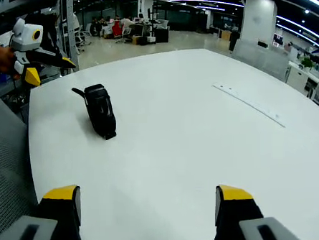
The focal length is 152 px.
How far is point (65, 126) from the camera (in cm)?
31.6
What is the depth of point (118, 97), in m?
0.42
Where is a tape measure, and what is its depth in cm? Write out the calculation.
Location: (100, 111)
Opposite edges: (87, 87), (115, 136)
Size in the image = √((115 - 87)² + (136 - 87)²) = 56 px
True size ≈ 11.3 cm
Distance = focal length × true size / size in the image = 152 × 11.3 / 56 = 30.7 cm
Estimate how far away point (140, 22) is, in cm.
436.1
